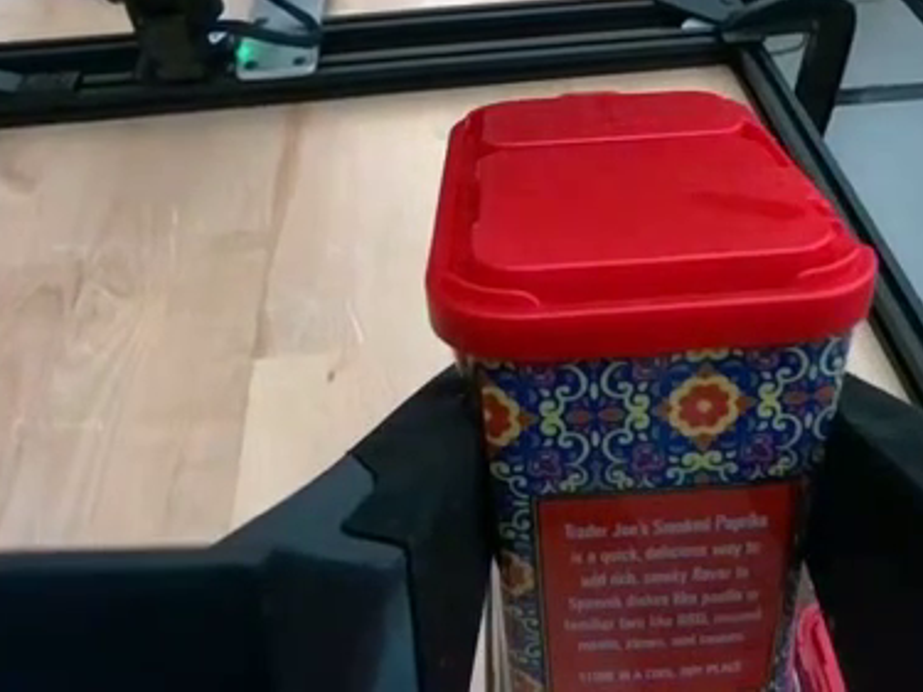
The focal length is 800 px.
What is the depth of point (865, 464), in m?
0.078
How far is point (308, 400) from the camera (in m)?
0.364
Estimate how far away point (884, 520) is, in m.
0.075
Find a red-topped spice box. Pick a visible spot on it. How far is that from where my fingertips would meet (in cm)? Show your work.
Where the fingertips would meet: pixel (643, 387), depth: about 10.9 cm
Red-topped spice box: pixel (651, 385), depth: about 8.1 cm
Ahead = object depth - fingertip depth = 8.1 - 10.9 = -2.8 cm
Right of the fingertips: about -0.2 cm
Down from the fingertips: about -0.5 cm
Distance = sqrt(ahead^2 + right^2 + down^2) = sqrt((-2.8)^2 + (-0.2)^2 + (-0.5)^2) = 2.9 cm
